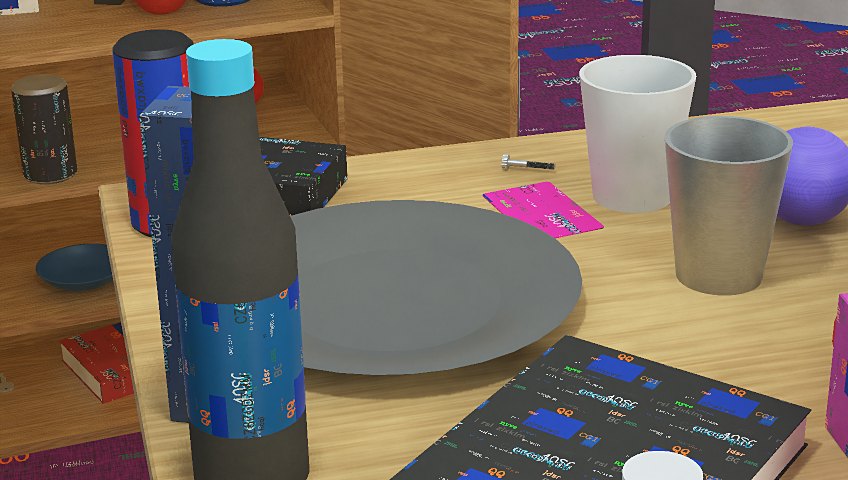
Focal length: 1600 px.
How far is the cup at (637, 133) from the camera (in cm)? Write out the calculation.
Actual size ≈ 11.3 cm
Edges: (637, 55), (637, 212)
Size in pixels = 212 - 55 = 157 px
Distance from the camera = focal length · actual size / size in pixels = 1600 · 11.3 / 157 = 115.2 cm
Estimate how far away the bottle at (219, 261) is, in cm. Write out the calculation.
Actual size ≈ 5.8 cm
Edges: (173, 264), (296, 257)
Size in pixels = √((296 - 173)² + (264 - 257)²) = 123 px
Distance from the camera = focal length · actual size / size in pixels = 1600 · 5.8 / 123 = 75.4 cm
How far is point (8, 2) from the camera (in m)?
1.988
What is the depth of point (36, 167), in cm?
194.0
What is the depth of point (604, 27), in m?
3.603
